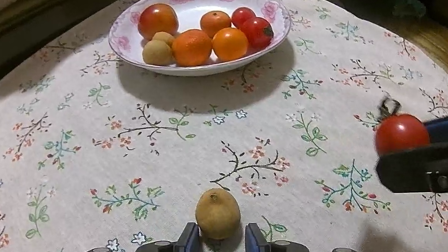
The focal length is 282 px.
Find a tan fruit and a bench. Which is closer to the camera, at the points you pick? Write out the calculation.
Tan fruit: pixel (218, 219), depth ≈ 15.1 cm
Bench: pixel (75, 145), depth ≈ 20.9 cm
Comparison: 15.1 < 20.9
Answer: tan fruit
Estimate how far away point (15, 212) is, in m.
0.174
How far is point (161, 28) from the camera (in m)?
0.249
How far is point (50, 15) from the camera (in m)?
0.266
